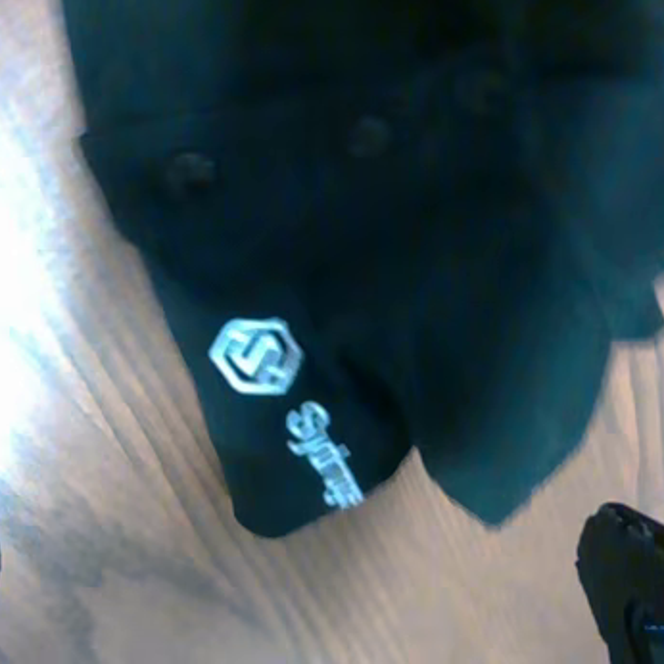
From the small button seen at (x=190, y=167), the jaws are off to the right as seen in the photo.
Increasing the gripper's distance from the fabric seen at (x=407, y=215) requires a lateral move to the left.
Taking the fabric seen at (x=407, y=215) as reference, the logo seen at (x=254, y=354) appears on the left side in the photo.
